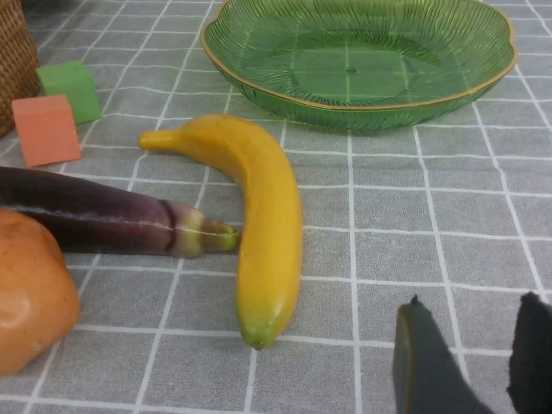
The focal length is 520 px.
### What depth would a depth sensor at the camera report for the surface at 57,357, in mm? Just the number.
251

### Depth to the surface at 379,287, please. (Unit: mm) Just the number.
278

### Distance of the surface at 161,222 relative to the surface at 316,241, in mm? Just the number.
89

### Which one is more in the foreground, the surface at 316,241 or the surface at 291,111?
surface at 316,241

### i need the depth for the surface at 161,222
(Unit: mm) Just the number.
280

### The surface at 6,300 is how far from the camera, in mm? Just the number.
213

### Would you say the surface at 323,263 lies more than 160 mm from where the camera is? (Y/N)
Y

